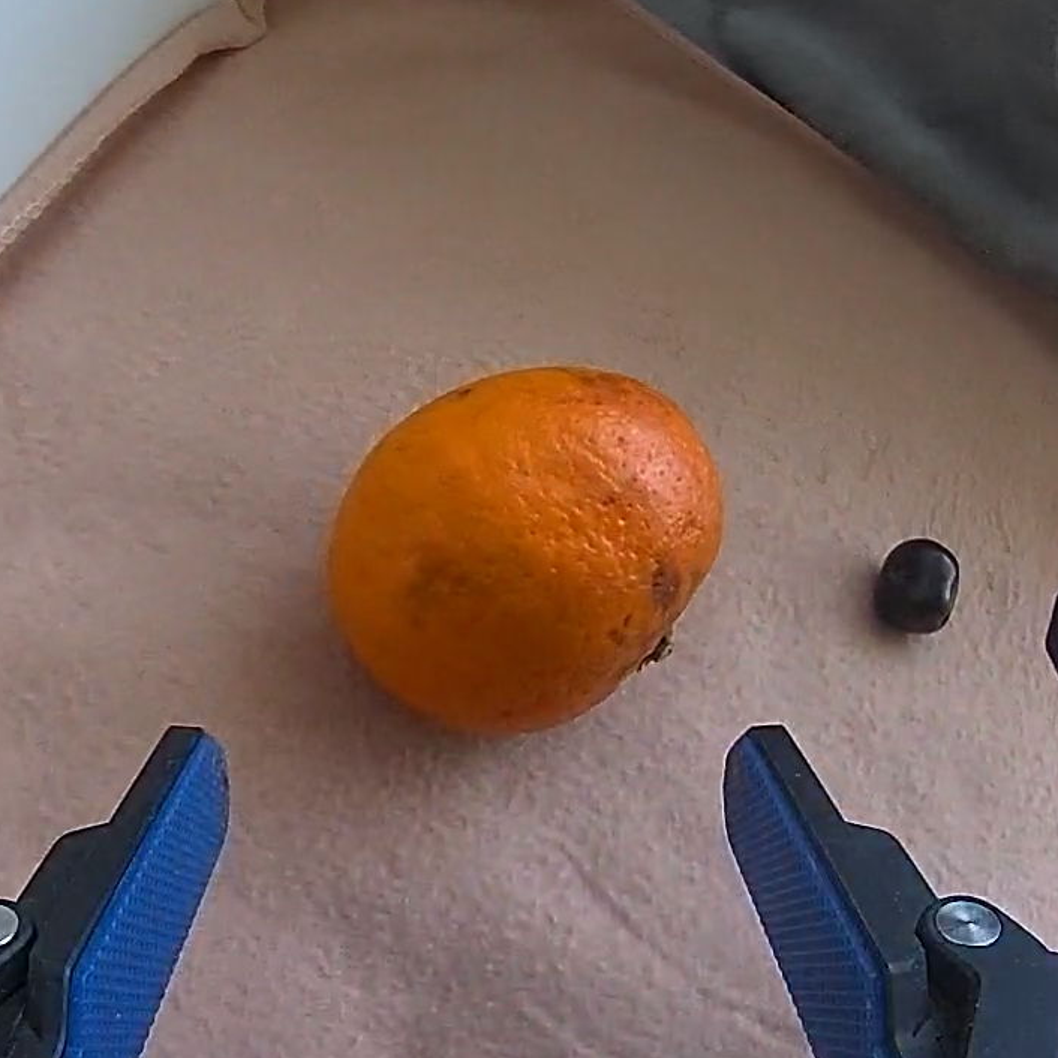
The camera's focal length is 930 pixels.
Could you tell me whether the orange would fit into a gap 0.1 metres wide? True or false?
true
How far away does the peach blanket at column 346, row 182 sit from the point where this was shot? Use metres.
approx. 0.230 metres
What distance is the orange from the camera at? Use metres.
approx. 0.135 metres
